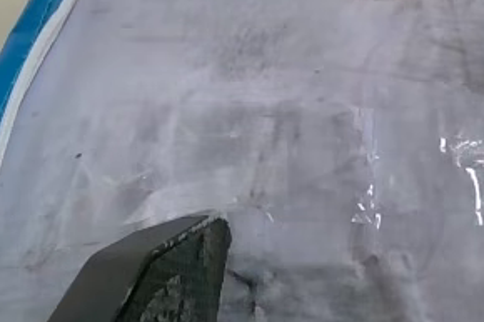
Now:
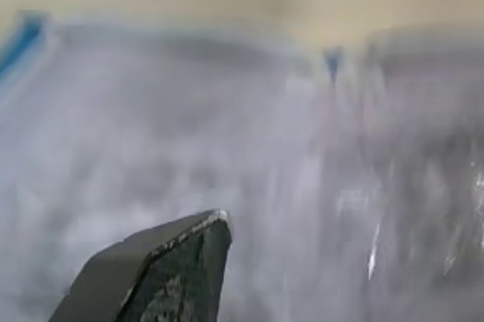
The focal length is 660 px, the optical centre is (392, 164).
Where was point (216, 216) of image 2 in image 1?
on the gripper
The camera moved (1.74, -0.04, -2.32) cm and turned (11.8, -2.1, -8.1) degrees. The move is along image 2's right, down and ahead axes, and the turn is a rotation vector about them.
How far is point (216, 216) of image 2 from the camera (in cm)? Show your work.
In image 1: it moves with the camera, so can't triangulate
Depth ≈ 9.7 cm
